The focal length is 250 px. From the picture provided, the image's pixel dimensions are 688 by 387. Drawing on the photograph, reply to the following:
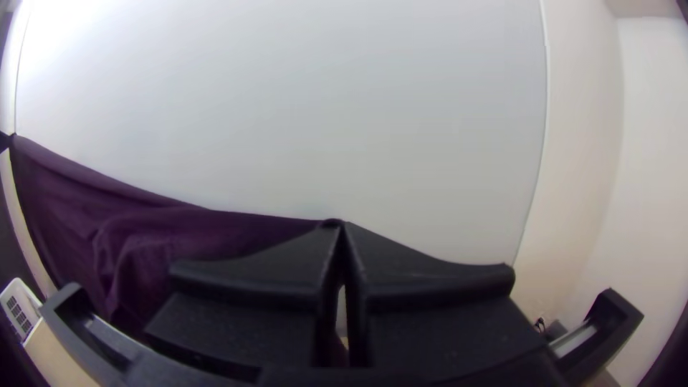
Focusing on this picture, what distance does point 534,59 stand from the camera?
0.488m

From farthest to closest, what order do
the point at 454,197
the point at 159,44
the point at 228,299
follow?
the point at 454,197 → the point at 159,44 → the point at 228,299

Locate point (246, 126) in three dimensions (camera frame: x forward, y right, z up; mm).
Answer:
(408, -174, 67)

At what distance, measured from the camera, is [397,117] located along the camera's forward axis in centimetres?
45.4

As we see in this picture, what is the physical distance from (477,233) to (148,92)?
32.35 inches

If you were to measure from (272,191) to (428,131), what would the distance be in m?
0.326

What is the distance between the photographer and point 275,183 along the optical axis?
439mm

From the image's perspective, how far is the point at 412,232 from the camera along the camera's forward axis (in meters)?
0.516

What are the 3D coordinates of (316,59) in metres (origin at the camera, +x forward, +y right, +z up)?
(0.406, -0.050, 0.184)

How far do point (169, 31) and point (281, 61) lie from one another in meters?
0.249

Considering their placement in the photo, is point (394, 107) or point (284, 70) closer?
point (284, 70)

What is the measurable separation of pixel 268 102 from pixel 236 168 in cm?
13.4

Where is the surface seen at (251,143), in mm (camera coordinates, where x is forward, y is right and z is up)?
(416, -166, 37)

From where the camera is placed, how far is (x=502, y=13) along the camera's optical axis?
44.6 centimetres

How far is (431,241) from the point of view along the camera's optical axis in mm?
532

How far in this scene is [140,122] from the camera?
35.9 cm

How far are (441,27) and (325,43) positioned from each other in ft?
0.813

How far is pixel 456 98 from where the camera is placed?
0.469 metres

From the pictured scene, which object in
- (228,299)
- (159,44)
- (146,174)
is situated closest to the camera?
(228,299)

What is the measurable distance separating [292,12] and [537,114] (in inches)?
26.31

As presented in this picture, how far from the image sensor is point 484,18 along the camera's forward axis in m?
0.441

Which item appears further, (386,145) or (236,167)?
(386,145)

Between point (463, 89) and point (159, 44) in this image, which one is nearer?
point (159, 44)
